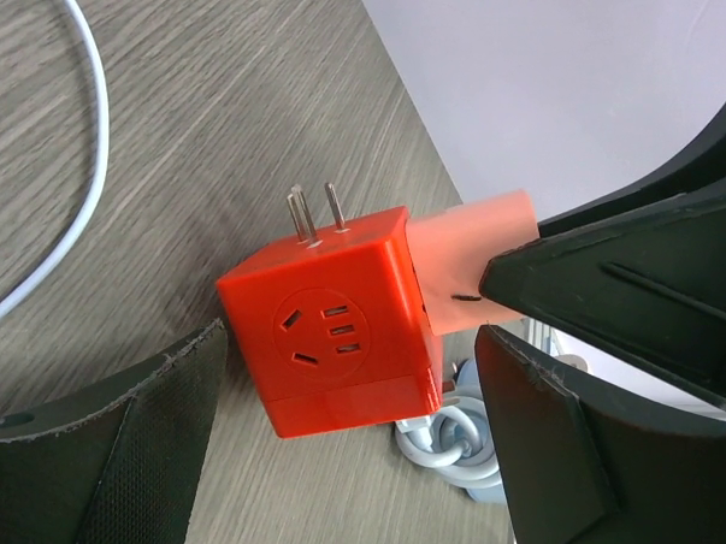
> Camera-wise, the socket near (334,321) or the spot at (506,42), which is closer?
The socket near (334,321)
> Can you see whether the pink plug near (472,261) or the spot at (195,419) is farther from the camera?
The pink plug near (472,261)
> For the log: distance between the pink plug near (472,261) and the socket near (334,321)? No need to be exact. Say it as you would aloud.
Five centimetres
